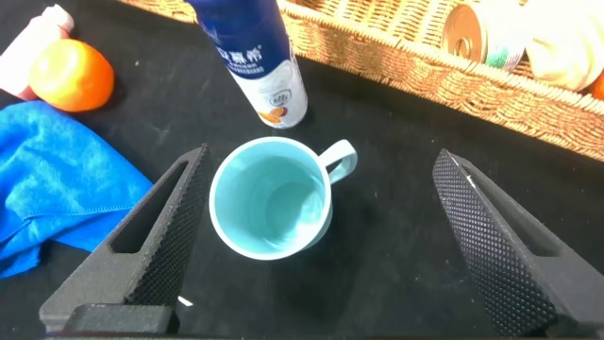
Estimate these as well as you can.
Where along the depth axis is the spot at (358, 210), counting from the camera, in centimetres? Maybe 27.8 centimetres.
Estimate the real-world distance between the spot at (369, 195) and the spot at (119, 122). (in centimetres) My estimate is 27.6 centimetres.
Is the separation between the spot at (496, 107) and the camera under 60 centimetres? Yep
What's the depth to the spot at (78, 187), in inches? Approximately 11.4 inches.
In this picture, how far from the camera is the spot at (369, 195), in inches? Somewhere near 11.0 inches.
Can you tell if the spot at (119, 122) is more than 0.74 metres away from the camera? Nope
